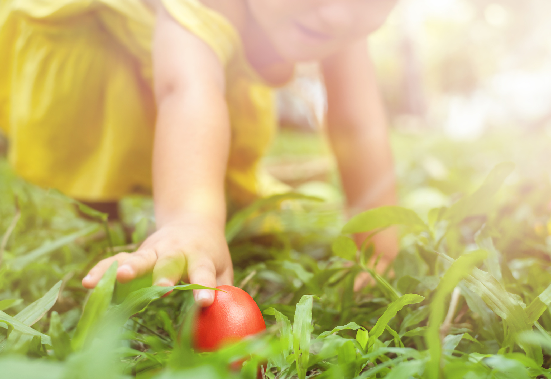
need width of the red egg shell
0.045 meters.
